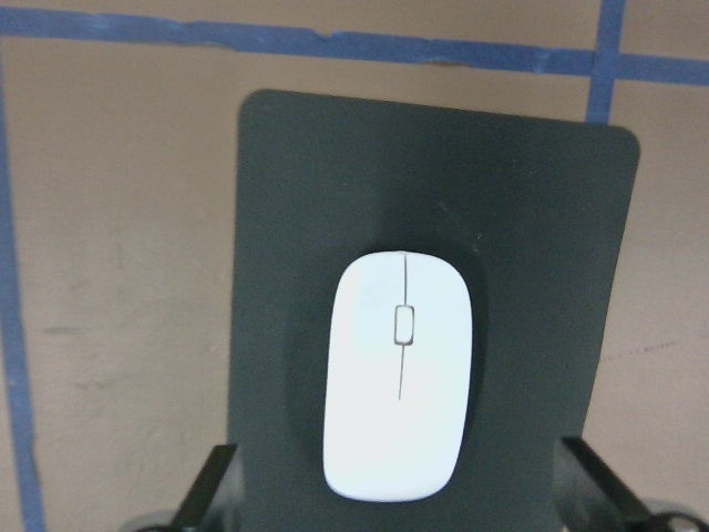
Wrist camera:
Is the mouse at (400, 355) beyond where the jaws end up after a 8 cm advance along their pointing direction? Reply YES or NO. NO
